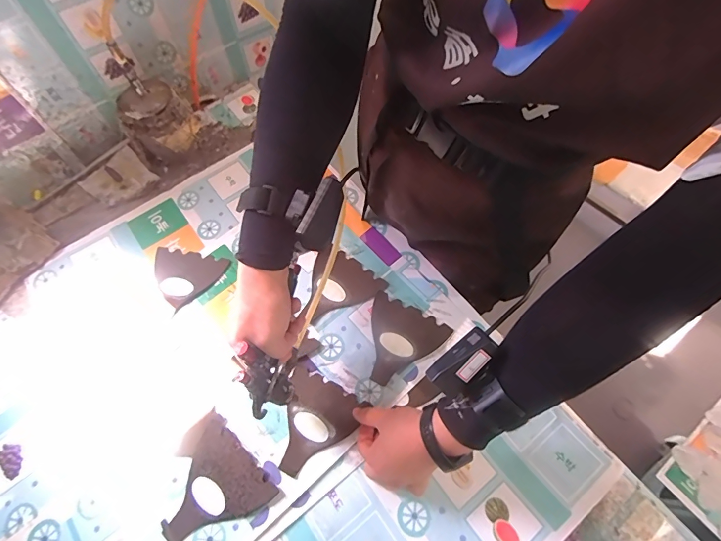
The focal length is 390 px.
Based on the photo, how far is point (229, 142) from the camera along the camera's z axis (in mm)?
738

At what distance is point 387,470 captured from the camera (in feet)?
1.45

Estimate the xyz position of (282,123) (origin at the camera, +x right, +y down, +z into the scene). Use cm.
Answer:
(-7.7, -14.4, 38.0)

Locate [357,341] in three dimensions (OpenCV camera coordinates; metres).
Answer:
(-0.004, 0.103, 0.563)

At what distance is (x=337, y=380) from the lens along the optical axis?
53.8 cm

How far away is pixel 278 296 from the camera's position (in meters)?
0.38

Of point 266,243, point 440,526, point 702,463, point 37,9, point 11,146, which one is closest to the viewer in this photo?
point 266,243

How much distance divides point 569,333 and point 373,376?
271 mm

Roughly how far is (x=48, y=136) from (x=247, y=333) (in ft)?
1.83

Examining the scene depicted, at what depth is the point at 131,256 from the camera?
63.3 cm

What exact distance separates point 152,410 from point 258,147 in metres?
0.39

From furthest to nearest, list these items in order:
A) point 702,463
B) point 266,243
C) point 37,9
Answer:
point 702,463
point 37,9
point 266,243

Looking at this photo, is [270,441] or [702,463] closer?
[270,441]

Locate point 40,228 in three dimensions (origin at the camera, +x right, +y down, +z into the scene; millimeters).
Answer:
(-530, -70, 644)

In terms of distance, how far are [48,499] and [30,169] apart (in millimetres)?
510

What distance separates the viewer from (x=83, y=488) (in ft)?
1.62

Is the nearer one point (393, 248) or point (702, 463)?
point (393, 248)

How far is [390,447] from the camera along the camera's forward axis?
43.6cm

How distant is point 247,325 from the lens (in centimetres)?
37.8

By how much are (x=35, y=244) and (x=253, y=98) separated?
46.2cm

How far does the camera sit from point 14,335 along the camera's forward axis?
1.903 ft

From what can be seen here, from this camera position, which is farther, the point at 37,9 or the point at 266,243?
the point at 37,9

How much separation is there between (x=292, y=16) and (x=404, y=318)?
395 millimetres
